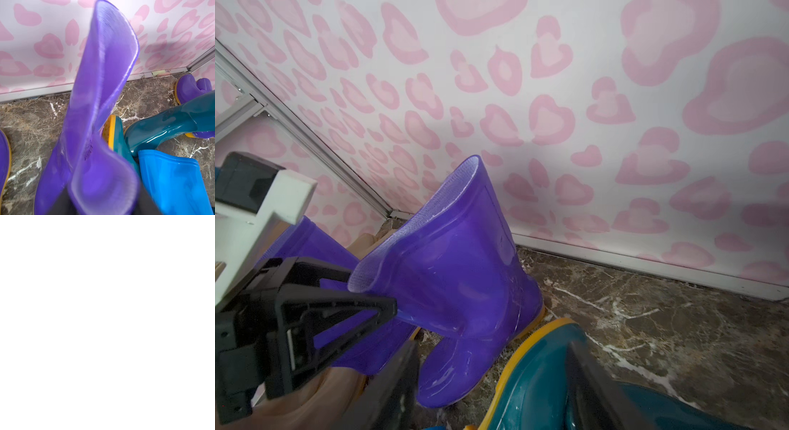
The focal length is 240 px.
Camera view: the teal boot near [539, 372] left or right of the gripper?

Right

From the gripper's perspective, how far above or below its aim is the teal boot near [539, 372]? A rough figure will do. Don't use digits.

Down by seven inches

